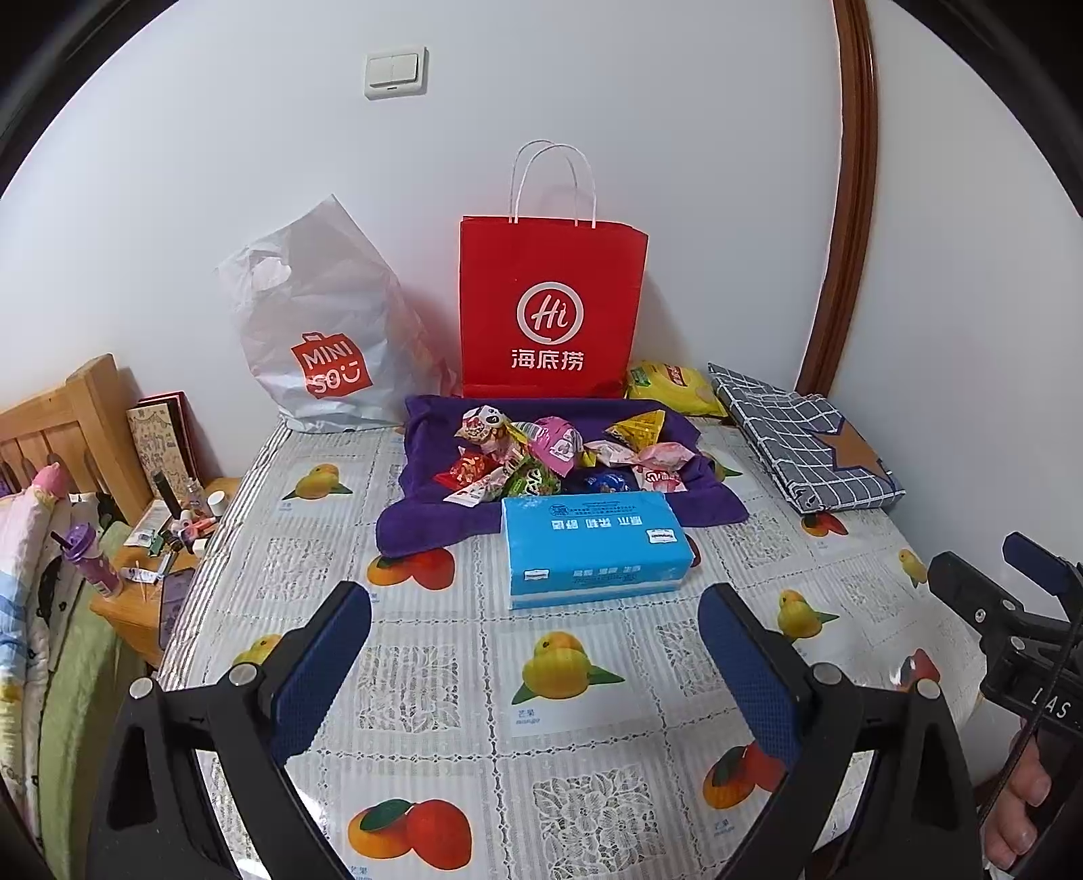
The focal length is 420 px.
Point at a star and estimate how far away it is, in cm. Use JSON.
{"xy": [856, 448], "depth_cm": 54.8}
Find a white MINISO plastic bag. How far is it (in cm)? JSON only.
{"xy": [317, 338], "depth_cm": 43.4}
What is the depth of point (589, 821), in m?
0.200
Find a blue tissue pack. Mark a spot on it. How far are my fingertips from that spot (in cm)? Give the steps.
Where the fingertips would meet: pixel (534, 579), depth ≈ 13.1 cm
Blue tissue pack: pixel (592, 549), depth ≈ 32.4 cm
Ahead = object depth - fingertip depth = 32.4 - 13.1 = 19.3 cm
Right of the fingertips ≈ 4.6 cm
Down from the fingertips ≈ 2.7 cm
Straight-line distance = sqrt(ahead^2 + right^2 + down^2) = sqrt(19.3^2 + 4.6^2 + 2.7^2) = 20.0 cm
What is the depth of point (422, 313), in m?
0.596
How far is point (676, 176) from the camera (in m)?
0.502
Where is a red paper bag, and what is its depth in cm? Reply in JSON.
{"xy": [552, 304], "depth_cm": 49.3}
